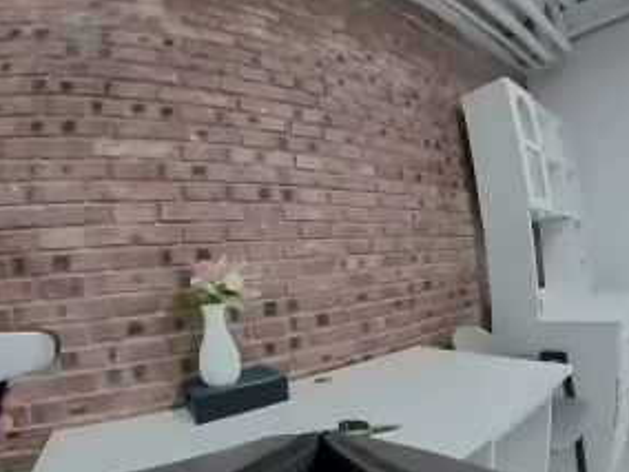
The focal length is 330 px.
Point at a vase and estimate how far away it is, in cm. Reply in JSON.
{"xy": [218, 364], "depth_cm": 79.2}
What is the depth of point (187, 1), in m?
0.92
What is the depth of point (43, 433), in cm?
64.5
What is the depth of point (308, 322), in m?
1.09
